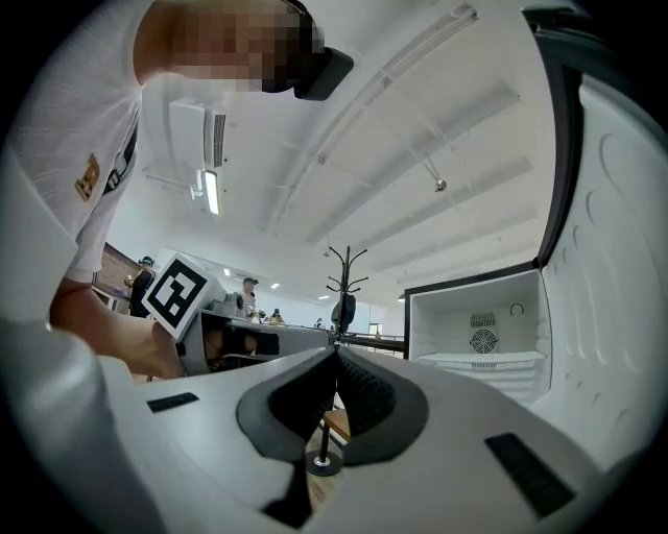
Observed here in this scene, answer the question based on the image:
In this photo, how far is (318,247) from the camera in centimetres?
506.0

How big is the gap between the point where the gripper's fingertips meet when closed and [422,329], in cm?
53.2

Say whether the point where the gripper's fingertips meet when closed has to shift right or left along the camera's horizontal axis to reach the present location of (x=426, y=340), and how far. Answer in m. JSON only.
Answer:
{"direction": "right", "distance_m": 0.338}

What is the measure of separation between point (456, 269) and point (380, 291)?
273.4 centimetres

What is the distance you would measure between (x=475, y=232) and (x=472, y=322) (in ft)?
13.844

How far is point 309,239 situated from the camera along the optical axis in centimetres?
465.3

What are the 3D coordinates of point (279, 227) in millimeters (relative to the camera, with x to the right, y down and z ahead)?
(-1530, -1112, 4097)

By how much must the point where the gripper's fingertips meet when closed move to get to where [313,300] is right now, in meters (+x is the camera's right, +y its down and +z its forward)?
(-0.771, 1.107, 5.450)

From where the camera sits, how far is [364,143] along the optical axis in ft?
7.097

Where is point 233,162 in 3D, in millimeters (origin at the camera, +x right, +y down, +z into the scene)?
(-1988, -2079, 2419)

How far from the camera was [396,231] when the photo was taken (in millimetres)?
3778

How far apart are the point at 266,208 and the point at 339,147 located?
7.323 ft

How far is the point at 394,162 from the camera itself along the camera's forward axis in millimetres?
2399

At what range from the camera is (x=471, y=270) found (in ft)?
13.741

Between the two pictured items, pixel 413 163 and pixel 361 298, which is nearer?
pixel 413 163

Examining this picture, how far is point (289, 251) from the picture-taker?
501.4 centimetres

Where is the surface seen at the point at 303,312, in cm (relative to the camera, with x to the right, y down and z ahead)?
(-112.9, 154.0, 537.7)

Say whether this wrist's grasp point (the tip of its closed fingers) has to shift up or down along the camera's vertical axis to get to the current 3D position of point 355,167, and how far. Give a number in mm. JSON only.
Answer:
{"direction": "up", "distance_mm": 1905}

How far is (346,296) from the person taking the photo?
1280mm

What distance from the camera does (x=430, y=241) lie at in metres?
3.913

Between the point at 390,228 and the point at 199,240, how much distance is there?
19.332ft

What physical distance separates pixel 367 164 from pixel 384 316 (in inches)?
183.82

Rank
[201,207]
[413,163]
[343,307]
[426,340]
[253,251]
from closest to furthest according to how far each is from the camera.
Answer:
1. [426,340]
2. [343,307]
3. [413,163]
4. [201,207]
5. [253,251]

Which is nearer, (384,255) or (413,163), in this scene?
(413,163)

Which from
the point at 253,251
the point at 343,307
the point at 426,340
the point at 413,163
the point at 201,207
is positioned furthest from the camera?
the point at 253,251

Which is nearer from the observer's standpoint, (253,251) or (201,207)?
(201,207)

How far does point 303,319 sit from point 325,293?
3.906 feet
